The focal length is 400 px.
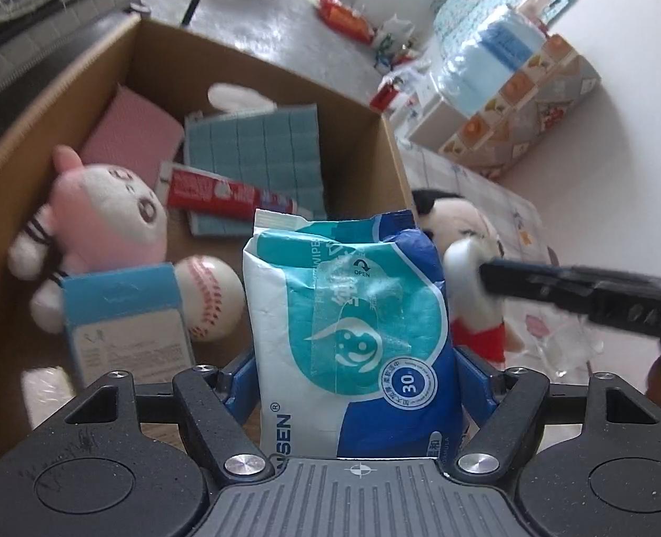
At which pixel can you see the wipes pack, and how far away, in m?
(353,327), 0.117 m

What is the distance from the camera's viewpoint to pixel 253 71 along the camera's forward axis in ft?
1.108

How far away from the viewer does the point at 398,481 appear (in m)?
0.058

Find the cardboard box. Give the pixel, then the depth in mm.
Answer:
(382, 158), 348 mm

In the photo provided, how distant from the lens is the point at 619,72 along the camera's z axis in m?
0.793

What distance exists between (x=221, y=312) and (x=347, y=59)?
6.515ft

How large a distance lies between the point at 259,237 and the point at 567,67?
1.034 m

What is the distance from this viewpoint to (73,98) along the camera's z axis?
207 mm

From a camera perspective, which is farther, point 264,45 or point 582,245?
point 264,45

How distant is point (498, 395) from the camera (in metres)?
0.091

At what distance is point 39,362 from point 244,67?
30.1cm

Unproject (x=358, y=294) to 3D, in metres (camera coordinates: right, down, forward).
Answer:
(0.009, 0.008, 0.122)

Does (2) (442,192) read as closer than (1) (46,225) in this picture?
No

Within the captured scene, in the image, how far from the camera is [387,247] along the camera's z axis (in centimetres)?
13.2

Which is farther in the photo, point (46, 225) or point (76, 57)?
point (76, 57)

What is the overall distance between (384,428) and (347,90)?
1.752 m

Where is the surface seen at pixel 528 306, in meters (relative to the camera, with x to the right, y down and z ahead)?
(0.295, 0.059, 0.537)

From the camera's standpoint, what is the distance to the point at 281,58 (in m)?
1.491

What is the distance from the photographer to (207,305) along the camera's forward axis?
0.230 m
